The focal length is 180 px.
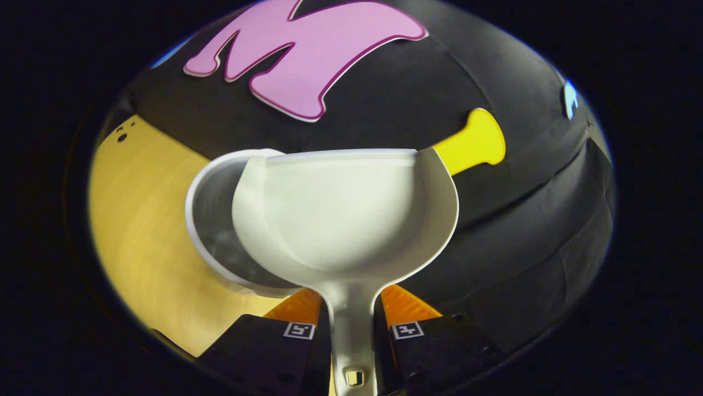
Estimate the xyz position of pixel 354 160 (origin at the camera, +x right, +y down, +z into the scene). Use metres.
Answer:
(0.003, -0.042, 0.175)

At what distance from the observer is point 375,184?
170 mm

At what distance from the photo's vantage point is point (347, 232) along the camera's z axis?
0.157m

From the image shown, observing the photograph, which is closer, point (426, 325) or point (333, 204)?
point (426, 325)

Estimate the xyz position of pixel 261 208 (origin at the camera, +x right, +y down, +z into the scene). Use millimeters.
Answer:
(-90, 12, 161)

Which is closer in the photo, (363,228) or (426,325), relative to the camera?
(426,325)

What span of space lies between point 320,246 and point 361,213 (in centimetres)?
5.1

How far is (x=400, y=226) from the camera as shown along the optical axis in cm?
15.8

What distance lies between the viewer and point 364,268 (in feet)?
0.459

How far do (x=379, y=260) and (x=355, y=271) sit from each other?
0.077 feet

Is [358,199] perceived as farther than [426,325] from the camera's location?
Yes

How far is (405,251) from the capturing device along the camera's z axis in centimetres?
14.6

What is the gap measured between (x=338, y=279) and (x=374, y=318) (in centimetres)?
4.7

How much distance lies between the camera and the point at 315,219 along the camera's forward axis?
161 mm

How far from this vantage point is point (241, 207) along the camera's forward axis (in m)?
0.135

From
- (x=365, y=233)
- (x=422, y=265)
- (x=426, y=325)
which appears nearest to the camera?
(x=426, y=325)

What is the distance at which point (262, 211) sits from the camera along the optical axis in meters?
0.160

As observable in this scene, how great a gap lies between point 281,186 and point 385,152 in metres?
0.113

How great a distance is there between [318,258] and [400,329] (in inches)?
4.04

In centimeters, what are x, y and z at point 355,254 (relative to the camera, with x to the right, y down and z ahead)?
(0.3, 5.7, 14.9)

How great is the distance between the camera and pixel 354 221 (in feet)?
0.526

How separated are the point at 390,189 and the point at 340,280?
0.105 meters

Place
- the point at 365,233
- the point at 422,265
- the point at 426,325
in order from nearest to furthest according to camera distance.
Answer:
the point at 426,325, the point at 422,265, the point at 365,233
